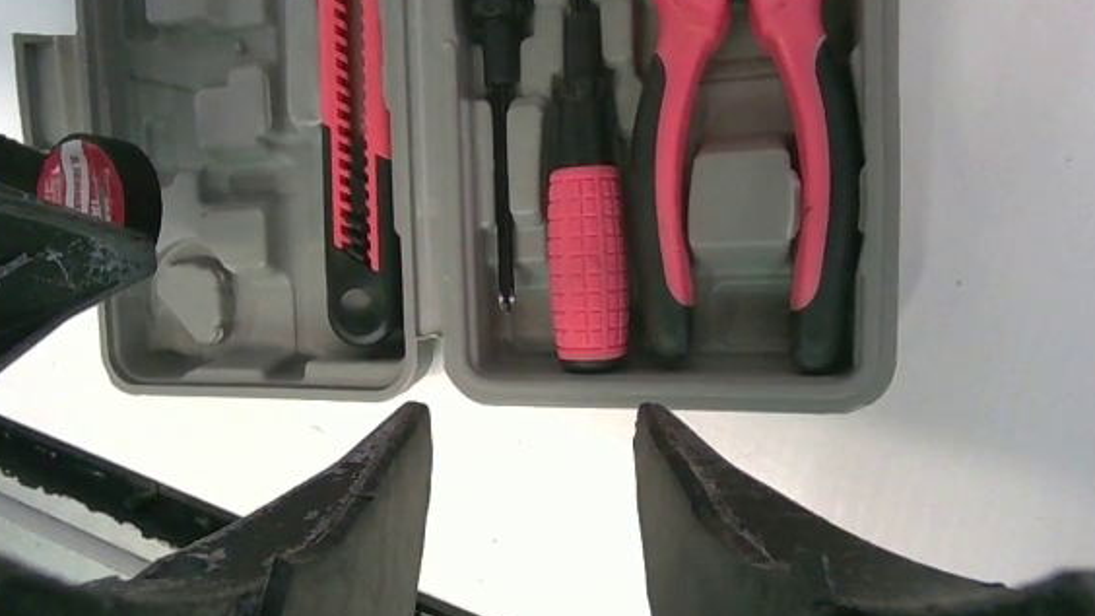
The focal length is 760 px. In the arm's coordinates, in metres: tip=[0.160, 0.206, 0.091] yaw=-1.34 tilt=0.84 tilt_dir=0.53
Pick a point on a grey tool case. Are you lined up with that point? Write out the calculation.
Grey tool case: pixel (191, 57)
Going straight down, the gripper lands at: (602, 369)
Gap right in the picture: about -0.147 m
Gap up in the picture: about 0.098 m
Picture right, in the arm's axes = (cos(yaw), sin(yaw)) = (cos(-1.34), sin(-1.34)) = (0.229, -0.973)
Picture up, in the arm's axes = (-sin(yaw), cos(yaw)) = (0.973, 0.229)
Move = gap right * picture right + gap up * picture up = -0.147 * (0.229, -0.973) + 0.098 * (0.973, 0.229) = (0.062, 0.165) m
Goal = tip + move = (0.160, 0.206) + (0.062, 0.165) = (0.222, 0.371) m
Distance to move = sqrt(0.062^2 + 0.165^2) = 0.176 m
Lined up (within 0.02 m)? 0.176 >= 0.02, so no
